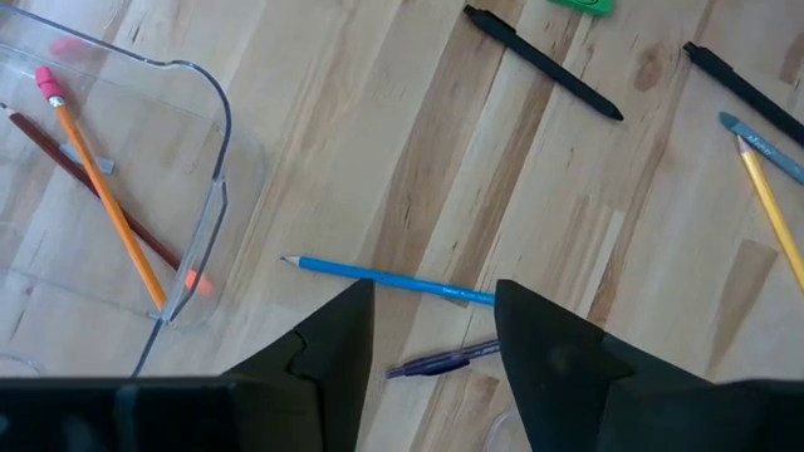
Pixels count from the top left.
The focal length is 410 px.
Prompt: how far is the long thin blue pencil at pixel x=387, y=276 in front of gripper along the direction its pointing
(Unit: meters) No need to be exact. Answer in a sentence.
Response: Along where the gripper points, the separation between its tips and the long thin blue pencil at pixel x=387, y=276 is 0.17 m.

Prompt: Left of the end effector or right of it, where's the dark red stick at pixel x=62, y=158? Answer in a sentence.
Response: From the hand's current position, the dark red stick at pixel x=62, y=158 is to the left.

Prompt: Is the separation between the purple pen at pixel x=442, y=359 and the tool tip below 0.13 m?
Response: No.

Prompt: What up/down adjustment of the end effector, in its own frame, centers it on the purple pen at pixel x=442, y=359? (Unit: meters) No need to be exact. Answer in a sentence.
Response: In the end effector's frame, the vertical correction needed to align with the purple pen at pixel x=442, y=359 is 0.14 m down.

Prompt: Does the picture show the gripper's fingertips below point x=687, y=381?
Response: No.

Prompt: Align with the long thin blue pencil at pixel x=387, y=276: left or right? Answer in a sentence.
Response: Relative to the gripper, the long thin blue pencil at pixel x=387, y=276 is on the left.

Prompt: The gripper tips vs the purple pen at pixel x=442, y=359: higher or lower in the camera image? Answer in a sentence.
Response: The gripper tips are higher in the camera image.

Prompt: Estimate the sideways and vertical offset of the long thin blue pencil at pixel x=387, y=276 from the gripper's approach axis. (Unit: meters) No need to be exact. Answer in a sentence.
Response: Aligning the claw with the long thin blue pencil at pixel x=387, y=276 in gripper coordinates takes 0.02 m left and 0.08 m down.

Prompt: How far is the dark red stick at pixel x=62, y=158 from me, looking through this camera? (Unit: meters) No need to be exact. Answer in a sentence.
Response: The scene depth at the dark red stick at pixel x=62, y=158 is 0.29 m.

